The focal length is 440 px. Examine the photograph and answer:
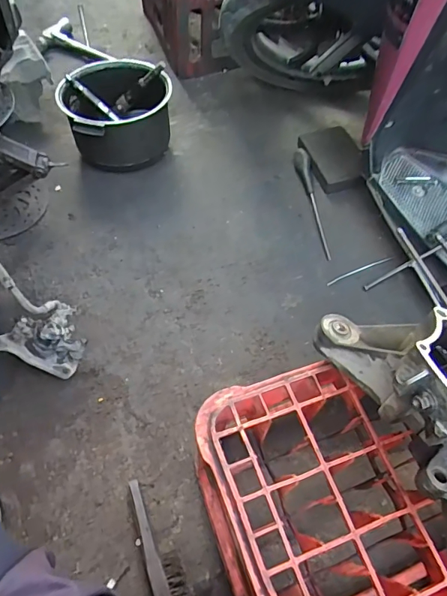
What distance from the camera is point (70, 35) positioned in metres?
1.271

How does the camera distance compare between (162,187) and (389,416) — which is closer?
(389,416)

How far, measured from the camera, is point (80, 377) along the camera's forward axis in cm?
74.6

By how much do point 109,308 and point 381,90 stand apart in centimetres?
59.2

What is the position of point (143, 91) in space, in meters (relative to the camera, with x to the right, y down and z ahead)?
(-0.181, -0.469, 1.006)

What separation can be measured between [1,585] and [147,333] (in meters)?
0.490

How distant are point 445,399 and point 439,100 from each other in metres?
0.596

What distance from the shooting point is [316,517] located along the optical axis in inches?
25.66

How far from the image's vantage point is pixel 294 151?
41.66 inches

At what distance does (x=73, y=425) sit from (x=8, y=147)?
52.4 cm

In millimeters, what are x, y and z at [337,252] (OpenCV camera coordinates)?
(234, -94, 914)

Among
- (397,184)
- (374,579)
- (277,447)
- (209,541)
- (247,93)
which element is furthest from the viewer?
(247,93)

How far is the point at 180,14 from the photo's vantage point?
1108 mm

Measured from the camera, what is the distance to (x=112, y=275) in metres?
0.856

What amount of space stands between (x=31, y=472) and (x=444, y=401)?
0.587 meters

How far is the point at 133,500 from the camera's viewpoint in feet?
2.074

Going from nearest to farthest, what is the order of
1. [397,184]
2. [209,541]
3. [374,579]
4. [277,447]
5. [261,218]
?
[374,579]
[209,541]
[277,447]
[397,184]
[261,218]

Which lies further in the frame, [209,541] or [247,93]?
[247,93]

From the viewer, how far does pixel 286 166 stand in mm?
1045

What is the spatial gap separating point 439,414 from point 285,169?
2.585ft

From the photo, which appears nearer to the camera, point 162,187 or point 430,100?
point 430,100

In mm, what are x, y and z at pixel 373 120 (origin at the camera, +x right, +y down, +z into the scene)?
(265, -314, 784)

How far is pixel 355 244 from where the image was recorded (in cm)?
91.9
